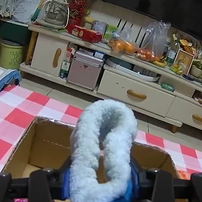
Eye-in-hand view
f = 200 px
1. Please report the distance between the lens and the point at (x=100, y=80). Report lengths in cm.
137.4 centimetres
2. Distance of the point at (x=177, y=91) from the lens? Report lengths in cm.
131.3 centimetres
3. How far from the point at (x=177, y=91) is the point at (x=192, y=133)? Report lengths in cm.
42.0 centimetres
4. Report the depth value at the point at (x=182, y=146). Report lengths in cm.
49.5 centimetres
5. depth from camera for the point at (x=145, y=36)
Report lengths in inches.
53.0 inches
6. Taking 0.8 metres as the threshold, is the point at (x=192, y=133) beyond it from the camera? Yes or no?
yes
